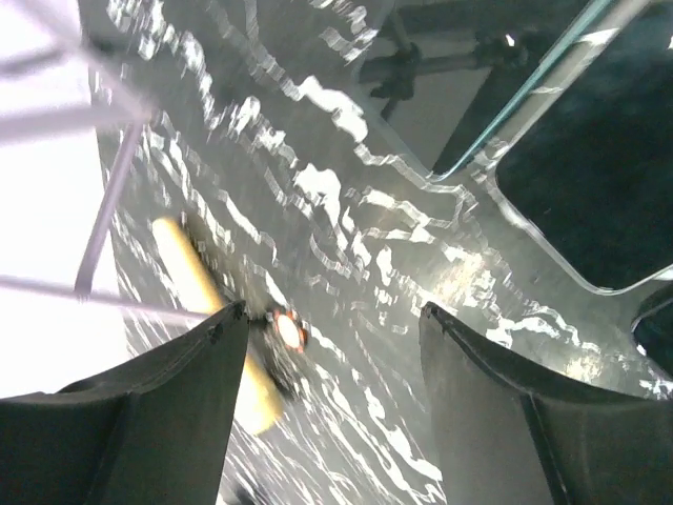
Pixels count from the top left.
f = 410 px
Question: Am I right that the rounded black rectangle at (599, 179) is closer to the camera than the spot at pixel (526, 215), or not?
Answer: Yes.

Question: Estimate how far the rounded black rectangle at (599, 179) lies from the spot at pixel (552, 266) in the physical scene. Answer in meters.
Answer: About 0.044 m.

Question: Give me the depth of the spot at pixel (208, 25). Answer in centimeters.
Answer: About 27.9 cm.

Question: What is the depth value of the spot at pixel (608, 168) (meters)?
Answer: About 0.147 m.

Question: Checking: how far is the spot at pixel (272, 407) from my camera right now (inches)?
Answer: About 16.0 in.

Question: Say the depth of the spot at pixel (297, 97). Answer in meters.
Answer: About 0.247 m.

